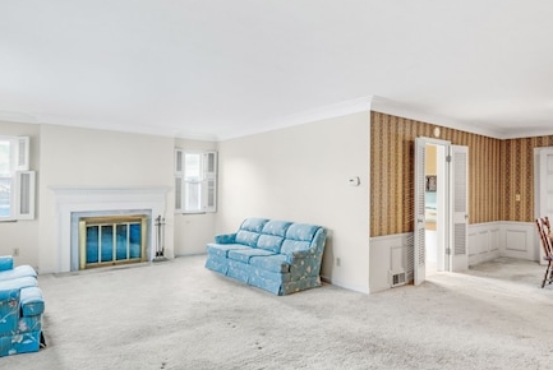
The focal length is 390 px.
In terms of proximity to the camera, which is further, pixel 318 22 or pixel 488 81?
pixel 488 81

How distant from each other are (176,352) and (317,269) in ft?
8.31

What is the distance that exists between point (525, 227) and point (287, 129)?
5.03 m

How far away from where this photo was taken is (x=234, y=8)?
265 centimetres

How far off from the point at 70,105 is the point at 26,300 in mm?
3247

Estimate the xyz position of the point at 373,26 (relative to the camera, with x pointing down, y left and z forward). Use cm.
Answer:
(-116, -72, 286)

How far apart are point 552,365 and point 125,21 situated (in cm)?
413

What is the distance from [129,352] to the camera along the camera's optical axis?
3.21 m

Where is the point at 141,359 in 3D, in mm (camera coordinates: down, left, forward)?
(1403, 1080, 3082)

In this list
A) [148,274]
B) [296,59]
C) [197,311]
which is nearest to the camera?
[296,59]

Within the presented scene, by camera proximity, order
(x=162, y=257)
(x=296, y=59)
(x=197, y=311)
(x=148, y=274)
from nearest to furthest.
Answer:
(x=296, y=59) < (x=197, y=311) < (x=148, y=274) < (x=162, y=257)

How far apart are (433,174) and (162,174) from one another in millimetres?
5539

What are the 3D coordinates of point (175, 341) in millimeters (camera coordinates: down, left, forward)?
(1411, 900, 3445)

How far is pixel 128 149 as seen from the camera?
23.5 feet

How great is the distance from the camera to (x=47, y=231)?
20.8 ft

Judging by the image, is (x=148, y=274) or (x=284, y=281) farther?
(x=148, y=274)

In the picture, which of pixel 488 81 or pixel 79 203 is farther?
pixel 79 203

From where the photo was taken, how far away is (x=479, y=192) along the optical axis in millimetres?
7073

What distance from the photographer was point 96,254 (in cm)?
675

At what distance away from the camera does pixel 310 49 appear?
3.34 meters

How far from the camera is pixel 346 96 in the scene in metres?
4.84

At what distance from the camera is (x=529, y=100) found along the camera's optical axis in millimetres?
4857

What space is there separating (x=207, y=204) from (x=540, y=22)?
666 centimetres
